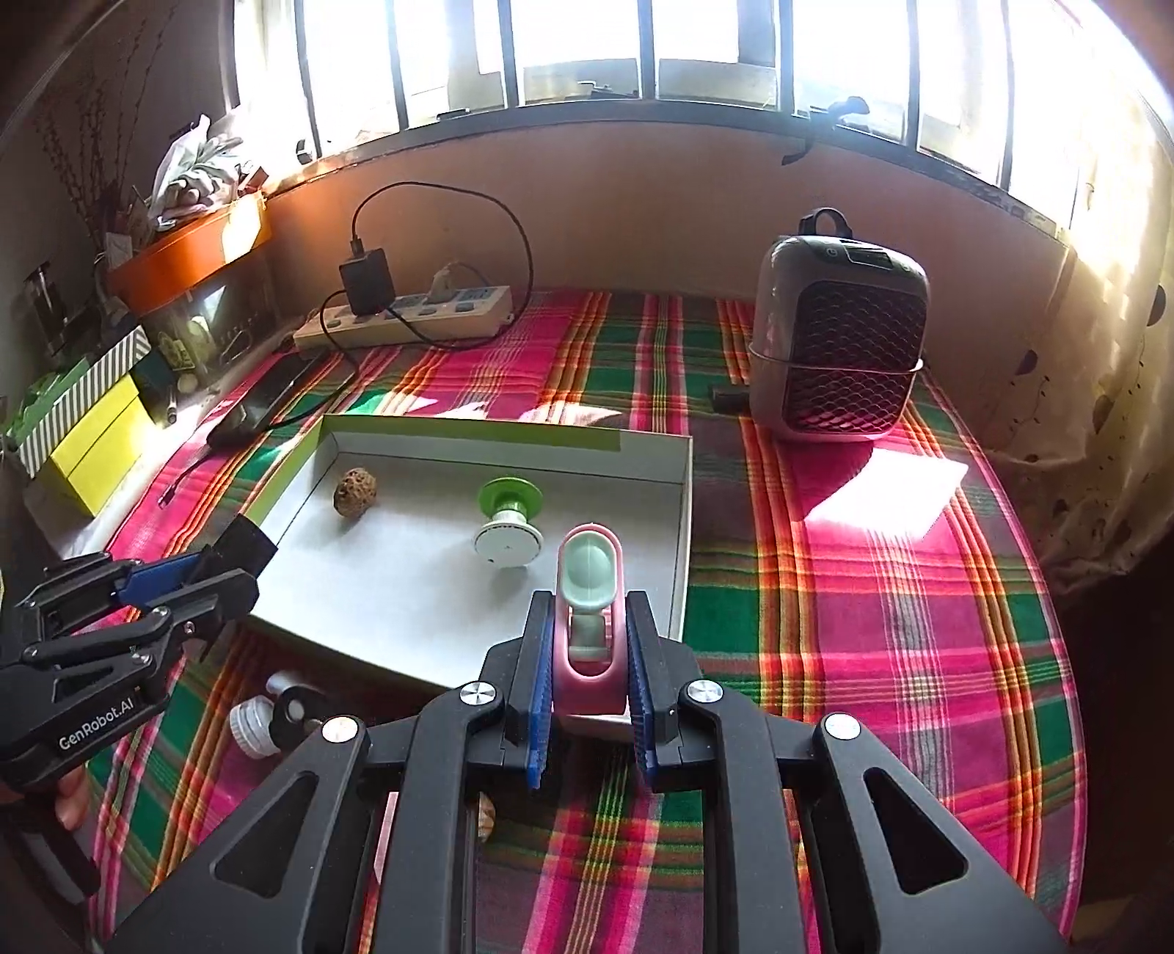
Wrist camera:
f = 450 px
If the robot picked up the walnut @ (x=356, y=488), would it need to carry it left or right to reach the pink clip?
Answer: right
With respect to the camera, is the pink clip moved farther or closer when it's brought to the walnut?
Answer: farther
On the screen, to get to the walnut, which vertical direction does the pink clip need to take?
Answer: up
Is the pink clip less than 3 centimeters wide from edge to edge? Write 1 for yes and 0 for no.
Answer: 1
